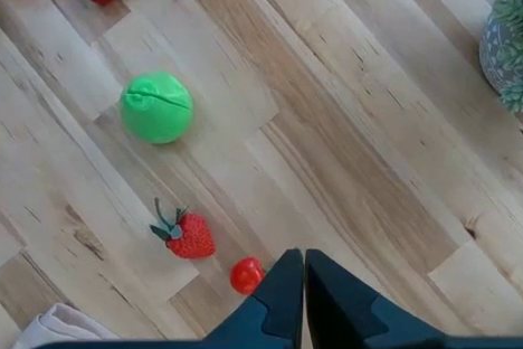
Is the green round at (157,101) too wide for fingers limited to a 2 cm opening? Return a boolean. true
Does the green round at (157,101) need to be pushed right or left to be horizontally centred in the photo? right
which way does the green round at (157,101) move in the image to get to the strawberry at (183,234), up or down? down
